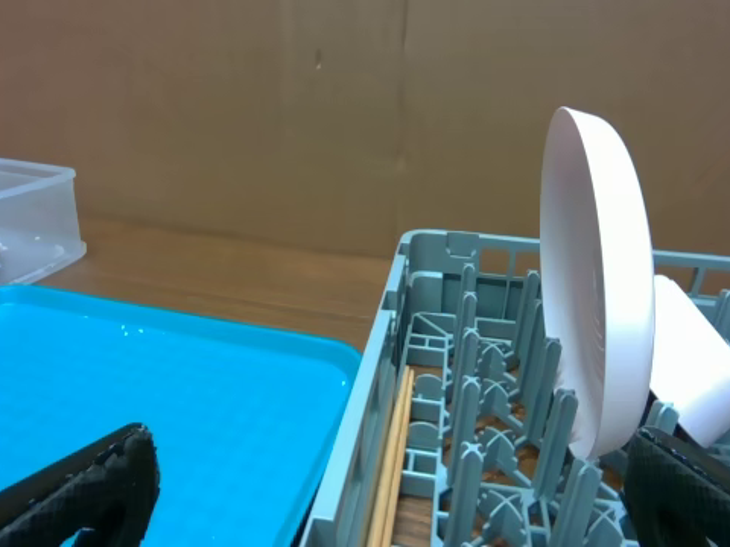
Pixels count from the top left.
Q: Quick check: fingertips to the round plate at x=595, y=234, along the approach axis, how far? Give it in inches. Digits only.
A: 4
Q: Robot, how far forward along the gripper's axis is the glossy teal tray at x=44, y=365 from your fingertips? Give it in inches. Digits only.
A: 10
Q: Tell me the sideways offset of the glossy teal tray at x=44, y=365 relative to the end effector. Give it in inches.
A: left: 11
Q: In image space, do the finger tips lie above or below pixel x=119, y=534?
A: above
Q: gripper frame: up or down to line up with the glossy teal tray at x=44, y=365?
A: down
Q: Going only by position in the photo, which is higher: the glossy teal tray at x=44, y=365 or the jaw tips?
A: the glossy teal tray at x=44, y=365
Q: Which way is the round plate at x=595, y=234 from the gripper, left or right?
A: right
